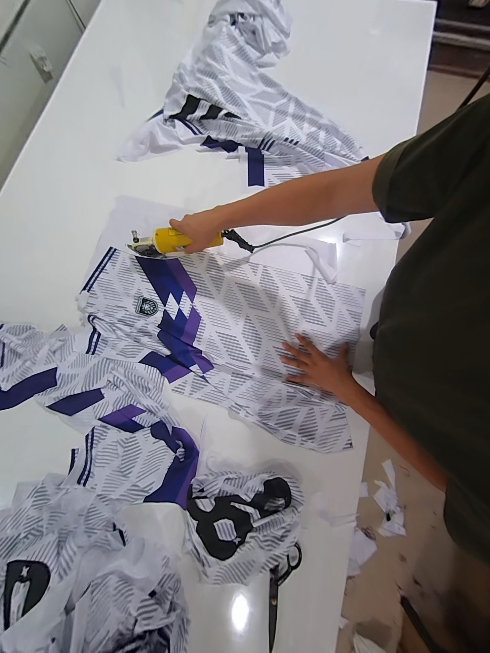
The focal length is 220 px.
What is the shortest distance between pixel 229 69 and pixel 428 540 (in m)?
2.505

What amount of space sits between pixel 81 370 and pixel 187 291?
0.342m

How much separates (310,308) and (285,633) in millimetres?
723

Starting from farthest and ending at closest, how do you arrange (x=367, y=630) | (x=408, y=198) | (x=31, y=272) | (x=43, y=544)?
(x=367, y=630) > (x=31, y=272) > (x=43, y=544) > (x=408, y=198)

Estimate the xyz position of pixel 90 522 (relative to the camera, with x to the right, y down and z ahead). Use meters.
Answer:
(-0.351, 0.444, 0.495)

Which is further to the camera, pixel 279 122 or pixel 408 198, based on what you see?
pixel 279 122

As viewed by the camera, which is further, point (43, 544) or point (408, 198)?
point (43, 544)

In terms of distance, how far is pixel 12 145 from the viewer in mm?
846

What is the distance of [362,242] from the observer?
63.6 centimetres

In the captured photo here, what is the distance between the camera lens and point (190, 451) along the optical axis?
52.9cm

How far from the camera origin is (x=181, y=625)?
18.55 inches

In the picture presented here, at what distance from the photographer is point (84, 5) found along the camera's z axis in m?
1.126

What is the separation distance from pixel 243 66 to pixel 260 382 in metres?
1.038

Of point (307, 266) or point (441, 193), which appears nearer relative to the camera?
point (441, 193)

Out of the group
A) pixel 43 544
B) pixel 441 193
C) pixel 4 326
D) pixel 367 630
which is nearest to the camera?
pixel 441 193

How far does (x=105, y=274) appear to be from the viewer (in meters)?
0.635

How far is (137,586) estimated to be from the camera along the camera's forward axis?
448mm

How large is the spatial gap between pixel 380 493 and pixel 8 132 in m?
2.491

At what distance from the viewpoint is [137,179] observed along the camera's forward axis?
0.689m

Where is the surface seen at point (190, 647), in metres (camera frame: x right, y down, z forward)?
(-0.120, 0.706, 0.479)

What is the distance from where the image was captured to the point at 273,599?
0.471 metres

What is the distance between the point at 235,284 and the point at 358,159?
55.2 cm

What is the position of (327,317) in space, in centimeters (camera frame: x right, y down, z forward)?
(22.5, -2.4, 59.6)
